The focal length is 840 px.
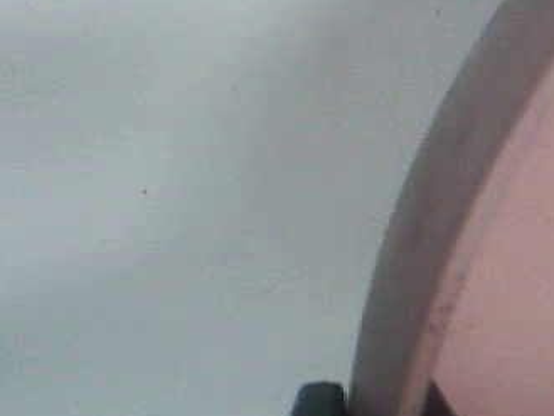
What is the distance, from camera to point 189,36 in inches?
8.33

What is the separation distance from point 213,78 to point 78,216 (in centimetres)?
4.8

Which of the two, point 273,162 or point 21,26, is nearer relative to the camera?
point 21,26

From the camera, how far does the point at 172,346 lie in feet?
0.785

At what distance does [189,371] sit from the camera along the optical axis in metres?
0.244

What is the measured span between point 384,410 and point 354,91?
149mm

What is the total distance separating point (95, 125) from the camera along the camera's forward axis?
210 millimetres

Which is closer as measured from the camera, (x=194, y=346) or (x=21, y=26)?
(x=21, y=26)

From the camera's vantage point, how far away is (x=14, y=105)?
20.2cm

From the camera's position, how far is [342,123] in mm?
236

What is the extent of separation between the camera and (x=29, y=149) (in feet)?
0.678

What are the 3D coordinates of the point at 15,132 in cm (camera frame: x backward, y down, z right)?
(-20.4, -1.8, -6.1)

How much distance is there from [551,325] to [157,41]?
4.72 inches

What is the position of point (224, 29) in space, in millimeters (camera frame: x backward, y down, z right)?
(-214, -45, -13)

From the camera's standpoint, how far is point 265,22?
0.714ft

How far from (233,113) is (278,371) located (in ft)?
0.273

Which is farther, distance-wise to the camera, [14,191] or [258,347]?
[258,347]

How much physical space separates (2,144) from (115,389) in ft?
0.247

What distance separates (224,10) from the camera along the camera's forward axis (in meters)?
0.213

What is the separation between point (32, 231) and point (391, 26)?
10.8 centimetres

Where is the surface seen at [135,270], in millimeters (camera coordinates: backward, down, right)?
(-227, 17, -37)
